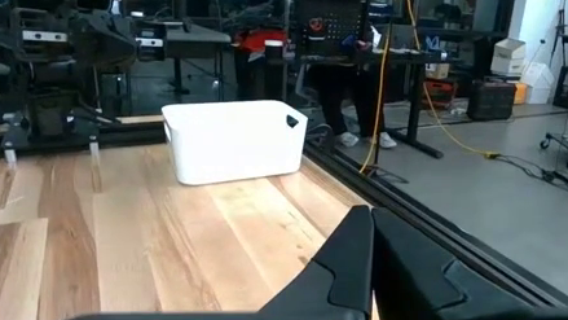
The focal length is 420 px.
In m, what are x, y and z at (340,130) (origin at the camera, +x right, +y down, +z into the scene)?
(0.491, -0.253, 3.524)

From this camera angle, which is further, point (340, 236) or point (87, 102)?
point (87, 102)

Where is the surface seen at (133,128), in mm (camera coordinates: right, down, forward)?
(-258, -55, 765)

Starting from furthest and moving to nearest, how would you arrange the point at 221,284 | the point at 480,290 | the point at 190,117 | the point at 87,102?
the point at 87,102 → the point at 190,117 → the point at 221,284 → the point at 480,290

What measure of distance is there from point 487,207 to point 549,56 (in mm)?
3703

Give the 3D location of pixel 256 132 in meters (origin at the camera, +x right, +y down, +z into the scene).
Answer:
(-0.035, -0.038, 0.584)

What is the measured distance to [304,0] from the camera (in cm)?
228.7

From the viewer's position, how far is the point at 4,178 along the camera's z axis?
597mm

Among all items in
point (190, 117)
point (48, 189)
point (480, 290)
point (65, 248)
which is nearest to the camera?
point (480, 290)

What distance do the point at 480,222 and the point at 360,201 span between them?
2021 mm

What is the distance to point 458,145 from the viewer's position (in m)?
3.516

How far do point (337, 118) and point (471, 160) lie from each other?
1.141 metres

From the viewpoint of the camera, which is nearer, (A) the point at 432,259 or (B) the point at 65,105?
(A) the point at 432,259

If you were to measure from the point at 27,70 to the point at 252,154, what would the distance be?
334 millimetres

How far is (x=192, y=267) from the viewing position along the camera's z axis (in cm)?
41.6

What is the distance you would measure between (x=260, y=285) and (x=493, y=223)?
2246 millimetres

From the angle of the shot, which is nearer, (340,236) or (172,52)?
(340,236)

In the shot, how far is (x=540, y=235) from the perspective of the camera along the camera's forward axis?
2.150 metres

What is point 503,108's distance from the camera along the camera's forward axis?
4.290m

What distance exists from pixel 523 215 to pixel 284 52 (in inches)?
67.89

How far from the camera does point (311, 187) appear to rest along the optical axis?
595 millimetres

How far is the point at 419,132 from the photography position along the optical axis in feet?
12.584

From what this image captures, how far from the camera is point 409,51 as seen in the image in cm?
285.6
